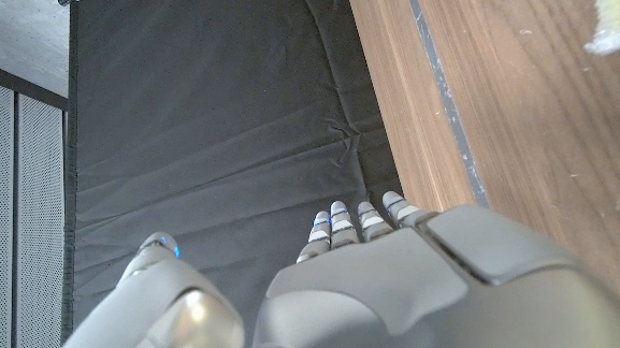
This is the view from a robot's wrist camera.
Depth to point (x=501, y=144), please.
0.191 m

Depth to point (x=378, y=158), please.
0.524 m

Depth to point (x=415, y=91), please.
0.329 m

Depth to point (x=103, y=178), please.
0.645 m

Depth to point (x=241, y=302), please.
0.520 m

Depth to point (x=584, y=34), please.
0.121 m

